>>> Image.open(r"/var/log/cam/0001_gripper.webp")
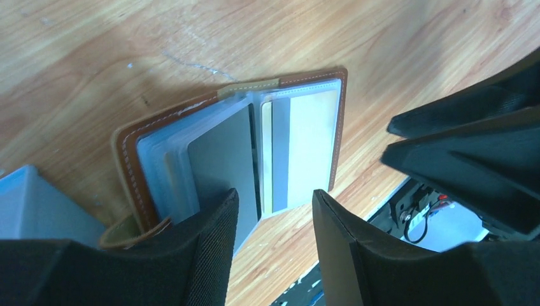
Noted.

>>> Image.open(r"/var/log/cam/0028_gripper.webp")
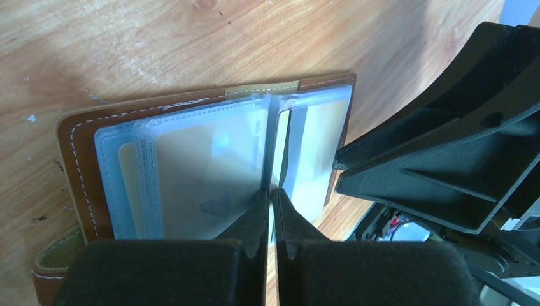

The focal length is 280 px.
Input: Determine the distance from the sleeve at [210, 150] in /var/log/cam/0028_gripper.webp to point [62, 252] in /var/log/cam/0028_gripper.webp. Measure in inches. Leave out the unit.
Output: 2.4
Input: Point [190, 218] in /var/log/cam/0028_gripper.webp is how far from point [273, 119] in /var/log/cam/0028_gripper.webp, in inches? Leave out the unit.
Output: 2.2
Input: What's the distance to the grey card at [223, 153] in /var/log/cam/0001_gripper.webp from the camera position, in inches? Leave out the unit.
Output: 5.3
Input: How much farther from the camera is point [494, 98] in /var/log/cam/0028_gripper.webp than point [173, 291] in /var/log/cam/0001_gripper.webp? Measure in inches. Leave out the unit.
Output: 2.8
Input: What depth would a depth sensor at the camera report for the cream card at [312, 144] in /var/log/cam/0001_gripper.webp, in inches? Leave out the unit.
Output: 7.4
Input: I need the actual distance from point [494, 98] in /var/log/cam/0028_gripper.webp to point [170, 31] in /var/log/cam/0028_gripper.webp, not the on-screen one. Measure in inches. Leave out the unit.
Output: 5.7
